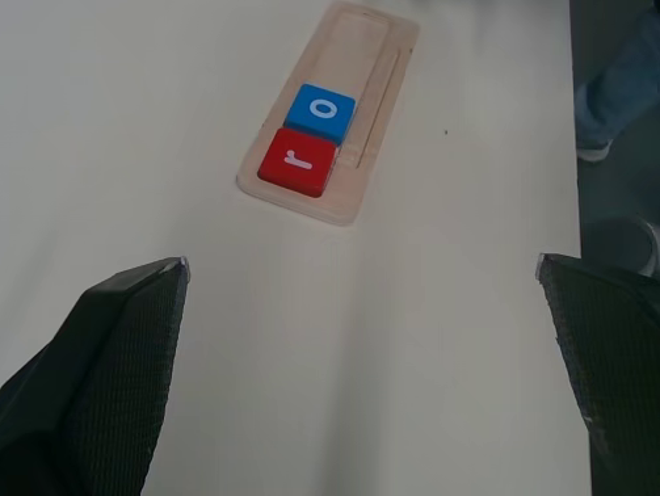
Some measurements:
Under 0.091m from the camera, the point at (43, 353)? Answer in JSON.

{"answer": true}

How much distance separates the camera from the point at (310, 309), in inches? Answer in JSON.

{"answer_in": 8.9}

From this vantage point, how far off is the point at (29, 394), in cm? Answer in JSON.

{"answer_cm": 6.1}

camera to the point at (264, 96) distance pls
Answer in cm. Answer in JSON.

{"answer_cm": 29.1}

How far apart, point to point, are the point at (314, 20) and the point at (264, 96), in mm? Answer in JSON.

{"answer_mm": 83}

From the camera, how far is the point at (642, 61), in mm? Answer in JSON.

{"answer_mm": 969}

